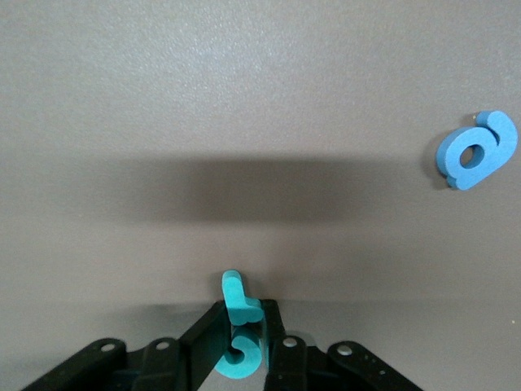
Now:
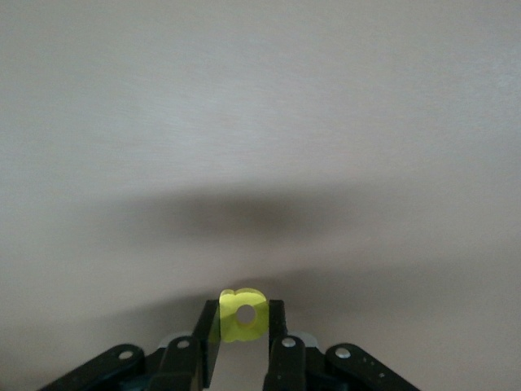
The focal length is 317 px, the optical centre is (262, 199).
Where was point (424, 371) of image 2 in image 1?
[132, 211]
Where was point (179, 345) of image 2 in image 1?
on the gripper
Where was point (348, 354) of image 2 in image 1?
on the gripper
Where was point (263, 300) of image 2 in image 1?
moved
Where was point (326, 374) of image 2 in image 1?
on the gripper
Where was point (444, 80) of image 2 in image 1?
out of view
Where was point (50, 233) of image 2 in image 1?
out of view
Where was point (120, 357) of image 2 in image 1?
on the gripper
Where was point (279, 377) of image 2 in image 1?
on the gripper
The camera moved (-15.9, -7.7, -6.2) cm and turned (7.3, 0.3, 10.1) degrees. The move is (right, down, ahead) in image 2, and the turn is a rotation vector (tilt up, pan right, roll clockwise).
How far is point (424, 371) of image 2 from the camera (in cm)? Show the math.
Match in image 1: (132, 211)
Lens distortion: small
Corrected for the turn = (132, 211) rotated by (-7.3, -0.3, -10.1) degrees = (136, 275)
Shift in x = 136 − 424 = -288 px
Pixels from centre = 136 − 262 = -126 px
Depth = (focal length × move right − pixels from centre × move ahead) / shift = (317 × (-15.9) − (-126) × (-6.2)) / (-288) = (-5040.3 − 781.2) / (-288) = -5821.5 / (-288) = 20.2 cm
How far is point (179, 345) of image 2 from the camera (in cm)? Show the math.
Match in image 1: it moves with the camera, so can't triangulate
Depth by eye ≈ 11.6 cm
